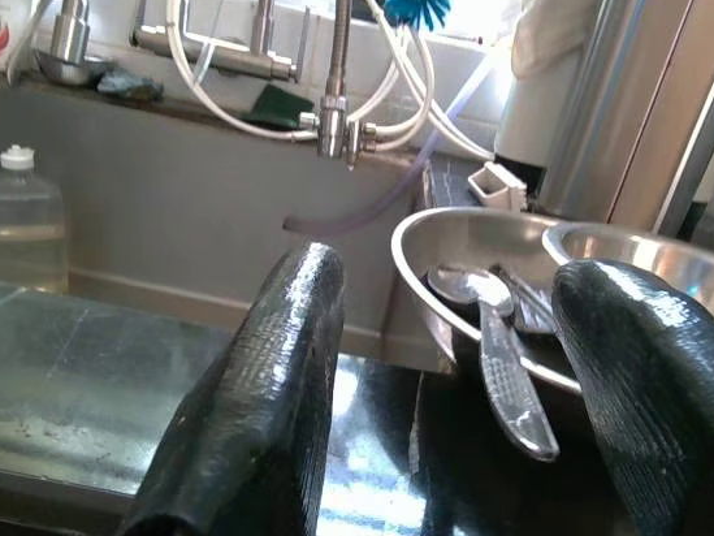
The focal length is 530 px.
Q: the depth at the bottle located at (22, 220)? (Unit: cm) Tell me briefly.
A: Estimated at 57.0cm.
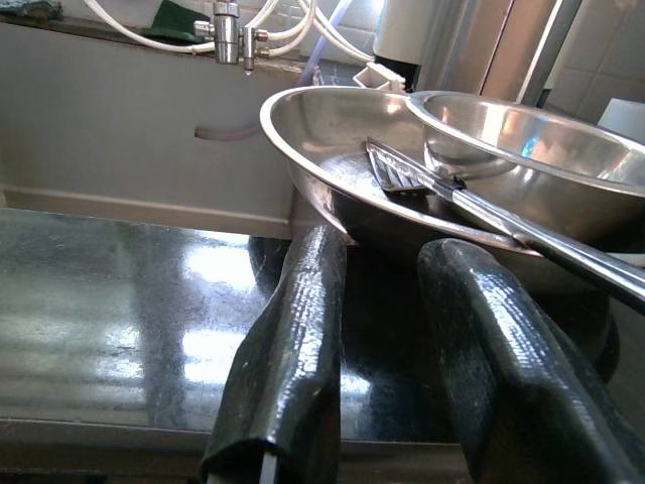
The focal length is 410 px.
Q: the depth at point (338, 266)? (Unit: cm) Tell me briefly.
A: Estimated at 8.5cm.
